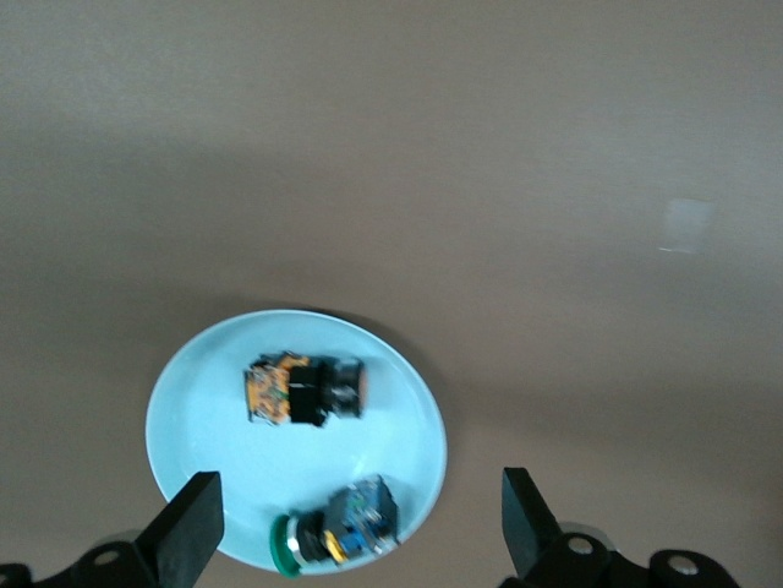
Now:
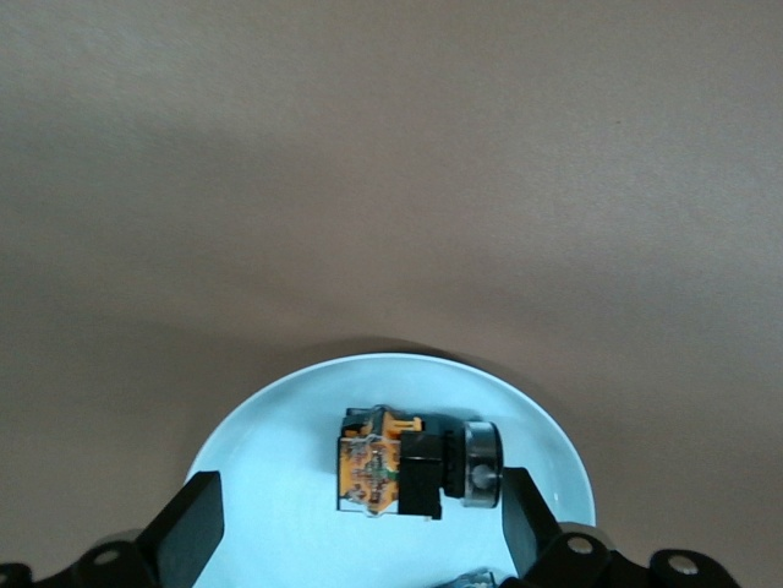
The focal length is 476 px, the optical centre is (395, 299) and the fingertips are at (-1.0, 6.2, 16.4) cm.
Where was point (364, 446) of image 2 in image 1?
[264, 375]
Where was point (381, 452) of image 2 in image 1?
[276, 380]
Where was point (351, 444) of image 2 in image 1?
[254, 373]
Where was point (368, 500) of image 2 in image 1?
[271, 414]
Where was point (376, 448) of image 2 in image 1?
[272, 377]
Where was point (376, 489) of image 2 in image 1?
[274, 406]
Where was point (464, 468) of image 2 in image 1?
[332, 389]
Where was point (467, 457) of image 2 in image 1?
[335, 382]
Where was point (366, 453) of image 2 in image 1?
[265, 381]
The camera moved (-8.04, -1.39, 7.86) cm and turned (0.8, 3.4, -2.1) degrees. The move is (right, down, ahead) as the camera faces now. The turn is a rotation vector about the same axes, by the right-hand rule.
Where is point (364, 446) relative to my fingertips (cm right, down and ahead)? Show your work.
Same point in image 1: (264, 375)
Lens distortion: small
Without the rotation = (264, 375) rotated by (-0.8, -3.4, 2.1) degrees = (230, 378)
Disparity in x = 230 − 364 = -134 px
Pixels from centre = 230 − 395 = -165 px
Depth = (focal length × move right − pixels from centre × move ahead) / disparity = (476 × (-8.04) − (-165) × 7.86) / (-134) = (-3827.04 − (-1296.9)) / (-134) = -2530.14 / (-134) = 18.9 cm
Right of the camera = (x − centre x) × depth / focal length = (364 − 395) × 18.9 / 476 = -1.2 cm
Down from the camera = (y − centre y) × depth / focal length = (446 − 299) × 18.9 / 476 = 5.8 cm
From the fingertips = (right, down, depth) − fingertips = (-1.2, 5.8, 18.9) − (-1.0, 6.2, 16.4) = (-0.2, -0.4, 2.5) cm
Between the fingers? no
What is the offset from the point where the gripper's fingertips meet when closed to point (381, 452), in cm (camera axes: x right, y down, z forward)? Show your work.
Same point in image 1: (276, 380)
Lens distortion: small
Without the rotation = (276, 380) rotated by (-0.8, -3.4, 2.1) degrees = (242, 383)
Disparity in x = 242 − 381 = -139 px
Pixels from centre = 242 − 395 = -153 px
Depth = (focal length × move right − pixels from centre × move ahead) / disparity = (476 × (-8.04) − (-153) × 7.86) / (-139) = (-3827.04 − (-1202.58)) / (-139) = -2624.46 / (-139) = 18.9 cm
Right of the camera = (x − centre x) × depth / focal length = (381 − 395) × 18.9 / 476 = -0.6 cm
Down from the camera = (y − centre y) × depth / focal length = (452 − 299) × 18.9 / 476 = 6.1 cm
From the fingertips = (right, down, depth) − fingertips = (-0.6, 6.1, 18.9) − (-1.0, 6.2, 16.4) = (0.4, -0.1, 2.5) cm
Between the fingers? no
